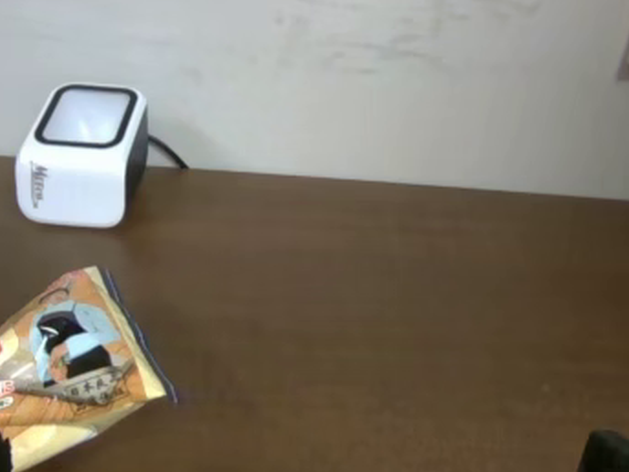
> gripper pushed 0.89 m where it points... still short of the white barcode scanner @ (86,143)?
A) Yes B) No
B
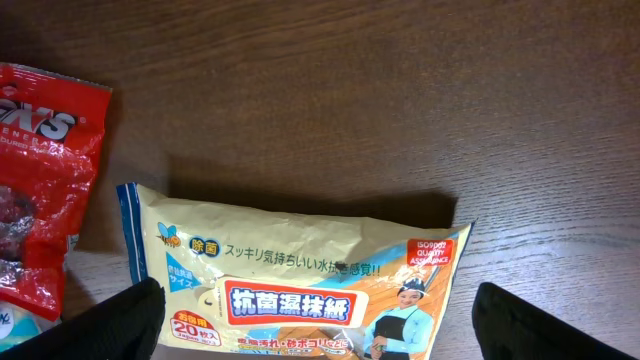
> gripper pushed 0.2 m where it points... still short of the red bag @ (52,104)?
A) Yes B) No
B
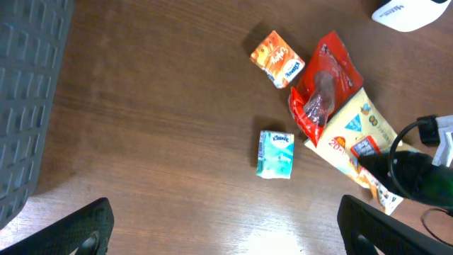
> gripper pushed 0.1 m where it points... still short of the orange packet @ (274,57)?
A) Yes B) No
A
